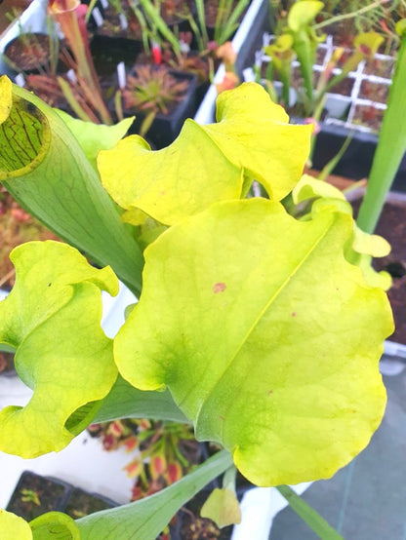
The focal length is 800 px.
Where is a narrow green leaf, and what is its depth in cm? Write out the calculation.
Position in the image: (152, 507)
Endpoints: (82, 538), (230, 462)
Apparent size = sqrt((230 - 82)**2 + (538 - 462)**2) = 166 px
Real size ~ 8.4 cm
Depth = focal length * real size / apparent size = 800 * 8.4 / 166 = 40.5 cm
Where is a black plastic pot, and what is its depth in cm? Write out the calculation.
Position in the image: (53, 498)
Endpoints: (13, 494), (117, 504)
Apparent size = sqrt((117 - 13)**2 + (504 - 494)**2) = 104 px
Real size ~ 8.0 cm
Depth = focal length * real size / apparent size = 800 * 8.0 / 104 = 61.5 cm
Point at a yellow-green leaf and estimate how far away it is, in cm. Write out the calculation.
Position in the image: (263, 337)
Endpoints: (182, 222), (346, 462)
Apparent size = sqrt((346 - 182)**2 + (462 - 222)**2) = 291 px
Real size ~ 10.7 cm
Depth = focal length * real size / apparent size = 800 * 10.7 / 291 = 29.4 cm
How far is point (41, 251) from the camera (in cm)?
33.0
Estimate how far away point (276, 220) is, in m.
0.289
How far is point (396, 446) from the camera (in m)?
0.673
